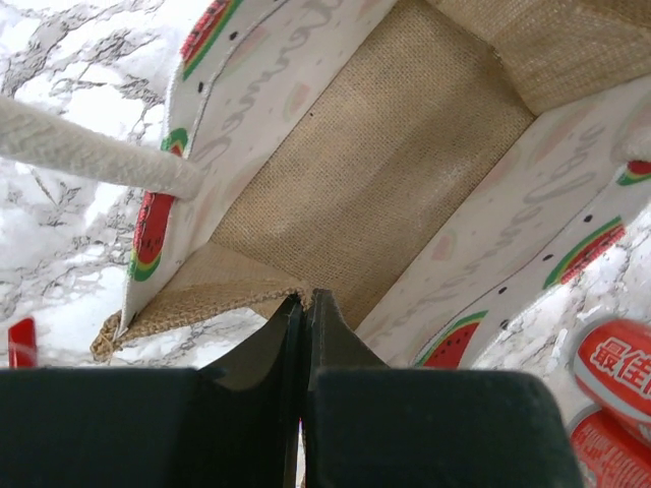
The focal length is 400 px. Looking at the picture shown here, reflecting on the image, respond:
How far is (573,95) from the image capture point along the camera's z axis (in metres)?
0.203

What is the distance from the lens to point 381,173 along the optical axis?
24.9 cm

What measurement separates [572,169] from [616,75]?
4.5cm

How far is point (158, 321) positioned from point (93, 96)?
0.588 ft

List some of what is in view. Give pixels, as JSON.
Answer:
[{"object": "white rope handle", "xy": [91, 153]}]

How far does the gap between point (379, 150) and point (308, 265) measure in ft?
0.277

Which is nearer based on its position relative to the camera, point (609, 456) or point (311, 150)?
point (311, 150)

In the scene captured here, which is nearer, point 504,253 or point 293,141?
point 504,253

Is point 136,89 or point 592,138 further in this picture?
point 136,89

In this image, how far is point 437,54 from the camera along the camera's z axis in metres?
0.235

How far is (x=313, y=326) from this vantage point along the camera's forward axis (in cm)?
10.4

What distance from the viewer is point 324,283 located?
26.0 centimetres

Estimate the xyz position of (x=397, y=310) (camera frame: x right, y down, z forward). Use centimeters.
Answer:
(4.0, 3.6, 23.4)

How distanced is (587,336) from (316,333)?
263mm

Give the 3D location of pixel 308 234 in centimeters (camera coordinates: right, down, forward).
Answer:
(-1.3, -1.0, 25.2)

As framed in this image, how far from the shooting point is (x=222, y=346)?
0.893ft

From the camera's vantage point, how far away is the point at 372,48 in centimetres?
23.2

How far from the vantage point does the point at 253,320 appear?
0.887 feet
